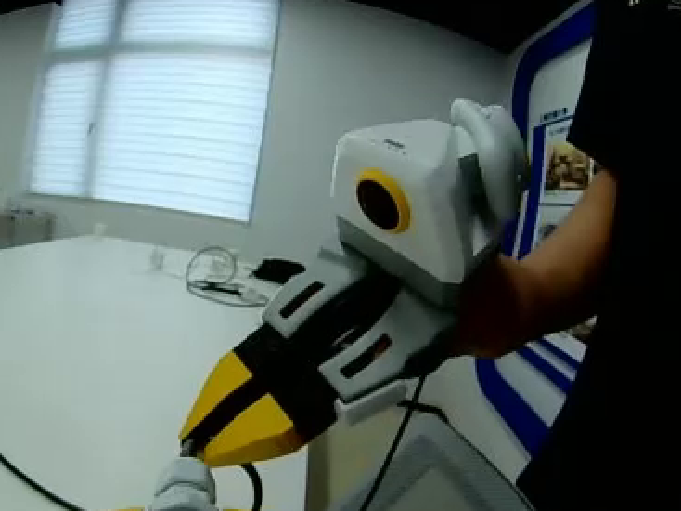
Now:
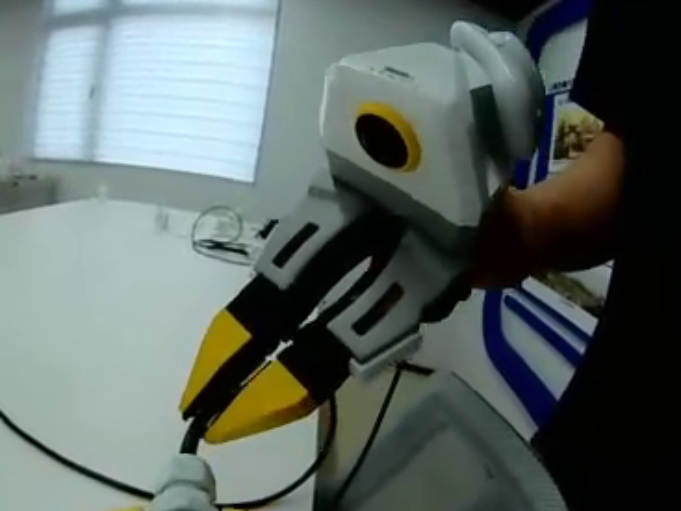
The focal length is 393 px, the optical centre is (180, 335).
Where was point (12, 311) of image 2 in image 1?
[7, 349]
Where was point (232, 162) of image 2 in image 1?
[228, 201]
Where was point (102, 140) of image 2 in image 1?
[100, 177]
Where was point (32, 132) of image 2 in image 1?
[30, 167]
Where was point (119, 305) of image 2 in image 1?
[113, 346]
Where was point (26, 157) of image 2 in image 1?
[24, 191]
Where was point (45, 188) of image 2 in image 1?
[42, 223]
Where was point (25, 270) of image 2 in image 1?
[20, 307]
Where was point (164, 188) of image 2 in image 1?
[159, 227]
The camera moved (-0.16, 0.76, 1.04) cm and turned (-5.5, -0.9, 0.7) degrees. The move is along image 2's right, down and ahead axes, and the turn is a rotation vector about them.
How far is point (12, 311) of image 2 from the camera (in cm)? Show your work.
In image 1: (7, 349)
Lens distortion: too large to triangulate
Depth ~ 63.4 cm
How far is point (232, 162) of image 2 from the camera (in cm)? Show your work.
In image 1: (228, 201)
Lens distortion: too large to triangulate
Depth ~ 228.6 cm
